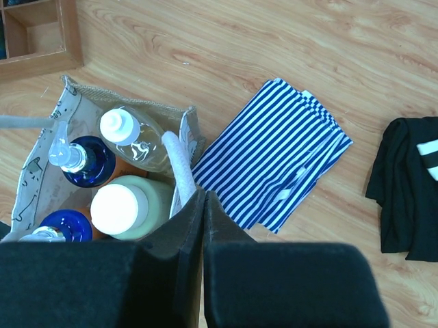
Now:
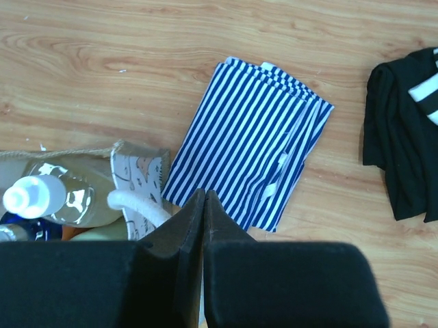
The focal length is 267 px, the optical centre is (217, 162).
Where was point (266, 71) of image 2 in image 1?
[305, 97]
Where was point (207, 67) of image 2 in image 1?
[257, 81]
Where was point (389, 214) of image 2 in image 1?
[377, 246]
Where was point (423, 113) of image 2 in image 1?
[424, 166]
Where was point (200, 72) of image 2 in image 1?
[249, 83]
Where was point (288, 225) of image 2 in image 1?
[288, 231]
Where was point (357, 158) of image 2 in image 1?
[361, 190]
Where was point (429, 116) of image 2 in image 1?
[429, 170]
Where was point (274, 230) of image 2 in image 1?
[276, 231]
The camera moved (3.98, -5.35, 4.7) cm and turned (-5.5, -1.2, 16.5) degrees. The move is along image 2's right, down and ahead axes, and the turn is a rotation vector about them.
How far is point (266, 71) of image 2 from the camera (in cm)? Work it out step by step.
In image 1: (305, 97)
Lens distortion: small
Without the rotation = (305, 97) rotated by (5.5, 1.2, -16.5) degrees = (287, 45)
Parallax in y = 45 − 71 = -26 px
Pixels from centre = 45 − 162 = -117 px
Depth = (focal length × move down − pixels from centre × move ahead) ÷ parallax = (267 × (-5.35) − (-117) × 4.7) ÷ (-26) = (-1428.45 − (-549.9)) ÷ (-26) = -878.55 ÷ (-26) = 33.8 cm
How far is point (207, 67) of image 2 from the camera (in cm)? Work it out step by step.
In image 1: (257, 81)
Lens distortion: small
Without the rotation = (257, 81) rotated by (5.5, 1.2, -16.5) degrees = (235, 43)
Parallax in x = 235 − 207 = 28 px
Pixels from centre = 235 − 217 = 18 px
Depth = (focal length × move right − pixels from centre × move ahead) ÷ parallax = (267 × 3.98 − 18 × 4.7) ÷ 28 = (1062.66 − 84.6) ÷ 28 = 978.06 ÷ 28 = 34.9 cm
